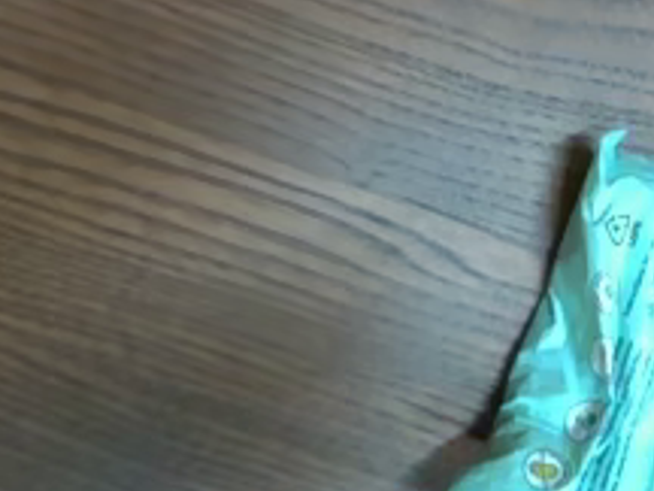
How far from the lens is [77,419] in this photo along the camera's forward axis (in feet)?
0.94

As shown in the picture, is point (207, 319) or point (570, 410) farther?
point (207, 319)

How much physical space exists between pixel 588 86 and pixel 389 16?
0.202ft

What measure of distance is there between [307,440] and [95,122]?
0.11 metres

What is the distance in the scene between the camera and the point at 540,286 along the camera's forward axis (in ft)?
0.96

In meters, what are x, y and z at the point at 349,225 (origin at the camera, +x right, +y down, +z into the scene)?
(0.007, -0.005, 0.289)

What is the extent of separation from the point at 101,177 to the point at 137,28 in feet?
0.14

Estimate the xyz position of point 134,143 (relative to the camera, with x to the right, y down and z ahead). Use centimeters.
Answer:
(-5.4, -2.8, 28.5)

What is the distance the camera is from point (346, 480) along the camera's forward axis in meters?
0.29

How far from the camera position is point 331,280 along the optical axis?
11.40 inches

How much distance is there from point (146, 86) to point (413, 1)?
79mm

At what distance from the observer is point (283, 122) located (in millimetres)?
287

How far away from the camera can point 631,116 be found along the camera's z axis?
0.960 feet

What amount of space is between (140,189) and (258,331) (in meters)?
0.05

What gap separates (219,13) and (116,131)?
4.4 cm

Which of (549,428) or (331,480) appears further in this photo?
(331,480)

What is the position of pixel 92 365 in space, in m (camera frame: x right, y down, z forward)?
(-0.068, 0.035, 0.287)

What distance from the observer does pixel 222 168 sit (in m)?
0.29

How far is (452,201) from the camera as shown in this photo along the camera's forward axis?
11.44 inches

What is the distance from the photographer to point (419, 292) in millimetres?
291
